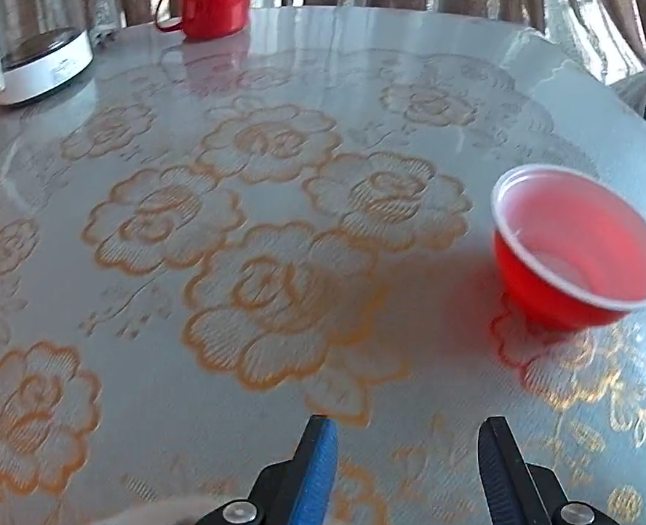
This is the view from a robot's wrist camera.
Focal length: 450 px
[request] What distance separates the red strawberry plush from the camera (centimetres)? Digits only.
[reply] not in this picture
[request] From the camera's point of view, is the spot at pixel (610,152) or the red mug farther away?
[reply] red mug
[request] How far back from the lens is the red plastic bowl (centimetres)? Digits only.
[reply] 26.0
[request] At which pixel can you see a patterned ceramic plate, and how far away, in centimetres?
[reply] no patterned ceramic plate in this image
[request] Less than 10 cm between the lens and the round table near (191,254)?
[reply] no
